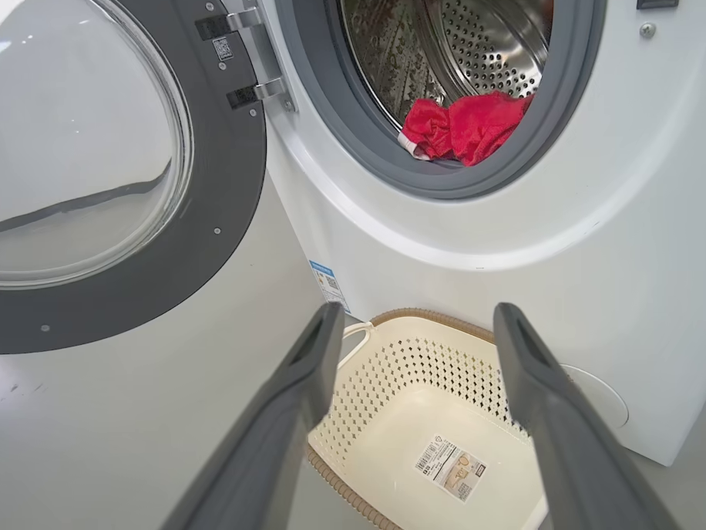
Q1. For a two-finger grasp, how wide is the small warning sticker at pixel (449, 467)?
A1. 5.5cm

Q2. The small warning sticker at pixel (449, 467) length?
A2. 8.0cm

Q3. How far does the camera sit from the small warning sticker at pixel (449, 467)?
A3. 49.2cm

